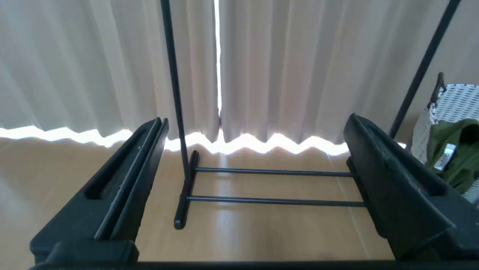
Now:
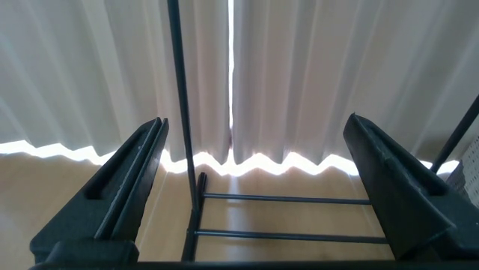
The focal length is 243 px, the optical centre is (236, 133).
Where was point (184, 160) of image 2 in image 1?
[178, 139]
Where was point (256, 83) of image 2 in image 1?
[241, 68]
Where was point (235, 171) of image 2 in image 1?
[224, 149]
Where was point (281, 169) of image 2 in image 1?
[266, 149]
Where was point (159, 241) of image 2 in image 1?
[156, 205]
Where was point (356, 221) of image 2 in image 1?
[331, 189]
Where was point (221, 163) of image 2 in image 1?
[212, 141]
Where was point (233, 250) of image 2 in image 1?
[222, 211]
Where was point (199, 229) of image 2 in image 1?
[191, 195]
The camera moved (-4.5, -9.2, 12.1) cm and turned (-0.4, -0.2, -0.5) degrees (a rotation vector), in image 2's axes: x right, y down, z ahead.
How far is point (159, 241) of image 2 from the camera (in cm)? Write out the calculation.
Same point in image 1: (156, 205)
Lens distortion: small
With the camera's turn undone = (156, 205) rotated by (0.4, 0.2, 0.5) degrees = (156, 202)
Parallax in y = 202 − 241 = -39 px
Pixels from centre = 202 − 133 = 69 px
Depth = (focal length × move down − pixels from centre × move ahead) / parallax = (243 × (-9.2) − 69 × 12.1) / (-39) = (-2235.6 − 834.9) / (-39) = -3070.5 / (-39) = 78.7 cm
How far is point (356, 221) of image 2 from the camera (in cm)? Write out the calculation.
Same point in image 1: (331, 189)
Lens distortion: small
With the camera's turn undone = (331, 189) rotated by (0.4, 0.2, 0.5) degrees = (331, 188)
Parallax in y = 188 − 221 = -33 px
Pixels from centre = 188 − 133 = 55 px
Depth = (focal length × move down − pixels from centre × move ahead) / parallax = (243 × (-9.2) − 55 × 12.1) / (-33) = (-2235.6 − 665.5) / (-33) = -2901.1 / (-33) = 87.9 cm
